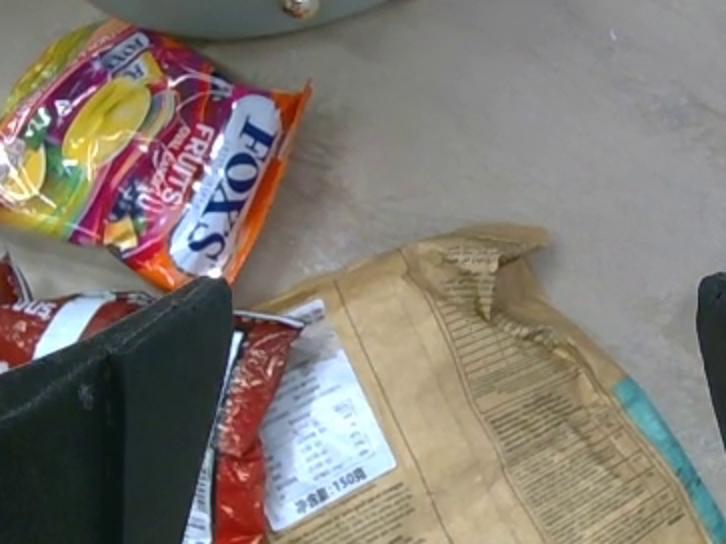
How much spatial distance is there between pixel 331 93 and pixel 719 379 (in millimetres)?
365

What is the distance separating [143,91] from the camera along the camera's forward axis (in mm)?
413

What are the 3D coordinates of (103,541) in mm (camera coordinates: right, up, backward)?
(-32, -33, -106)

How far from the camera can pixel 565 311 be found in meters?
0.43

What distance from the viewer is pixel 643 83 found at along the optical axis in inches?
18.89

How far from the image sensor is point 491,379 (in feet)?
1.22

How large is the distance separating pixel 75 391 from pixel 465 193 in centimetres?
36.8

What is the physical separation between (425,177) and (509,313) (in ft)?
0.32

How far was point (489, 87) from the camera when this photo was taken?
0.47 m

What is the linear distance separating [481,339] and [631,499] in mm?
100

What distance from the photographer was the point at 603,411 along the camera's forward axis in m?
0.38

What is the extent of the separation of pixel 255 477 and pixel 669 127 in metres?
0.32

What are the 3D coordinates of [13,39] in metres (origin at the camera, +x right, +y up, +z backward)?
(-0.200, 0.134, -0.468)

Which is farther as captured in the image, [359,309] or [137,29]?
[137,29]

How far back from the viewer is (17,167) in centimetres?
40.4

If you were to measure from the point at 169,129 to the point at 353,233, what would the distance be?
0.360 feet

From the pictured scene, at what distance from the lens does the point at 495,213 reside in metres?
0.45

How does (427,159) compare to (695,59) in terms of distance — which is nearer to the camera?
(427,159)

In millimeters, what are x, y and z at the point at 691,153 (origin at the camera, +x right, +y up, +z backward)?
(204, 74, -464)

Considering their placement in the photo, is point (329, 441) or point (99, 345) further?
point (329, 441)

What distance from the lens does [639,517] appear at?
0.35 metres

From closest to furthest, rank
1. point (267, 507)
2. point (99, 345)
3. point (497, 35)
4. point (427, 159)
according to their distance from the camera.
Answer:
point (99, 345) < point (267, 507) < point (427, 159) < point (497, 35)

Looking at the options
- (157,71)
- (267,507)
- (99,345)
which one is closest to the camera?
(99,345)
